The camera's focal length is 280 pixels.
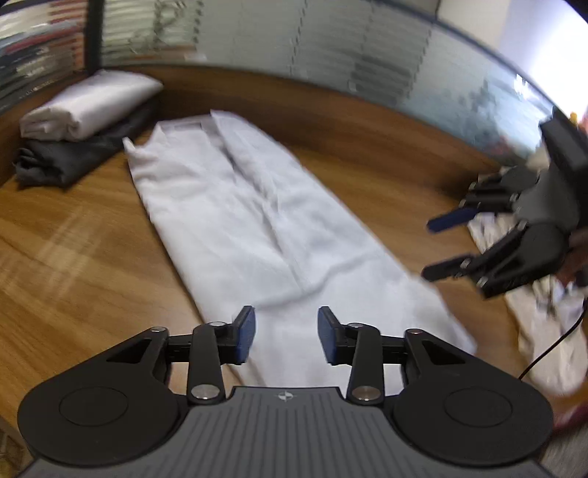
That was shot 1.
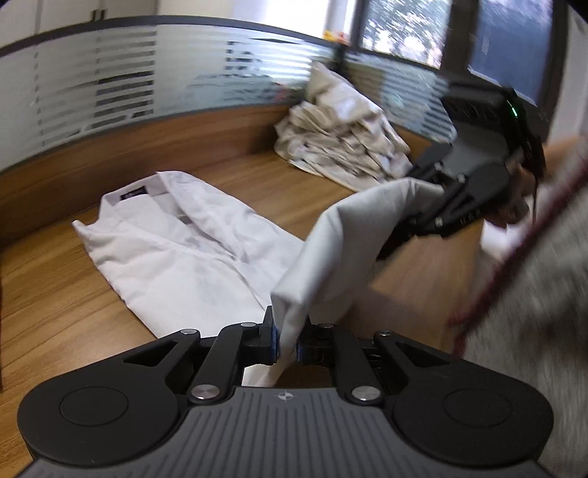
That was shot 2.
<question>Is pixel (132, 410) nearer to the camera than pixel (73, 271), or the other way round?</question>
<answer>pixel (132, 410)</answer>
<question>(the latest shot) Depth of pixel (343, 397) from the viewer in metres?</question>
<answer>around 0.061 metres</answer>
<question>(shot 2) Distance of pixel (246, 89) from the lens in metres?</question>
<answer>around 0.595 metres</answer>
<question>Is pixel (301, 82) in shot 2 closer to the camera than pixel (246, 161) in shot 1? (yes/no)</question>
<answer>no</answer>
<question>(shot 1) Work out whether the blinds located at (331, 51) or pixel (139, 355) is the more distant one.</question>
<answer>the blinds located at (331, 51)</answer>
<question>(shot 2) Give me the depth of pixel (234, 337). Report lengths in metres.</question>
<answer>around 0.092 metres</answer>
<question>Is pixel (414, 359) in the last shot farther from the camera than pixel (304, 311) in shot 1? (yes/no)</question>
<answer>no</answer>
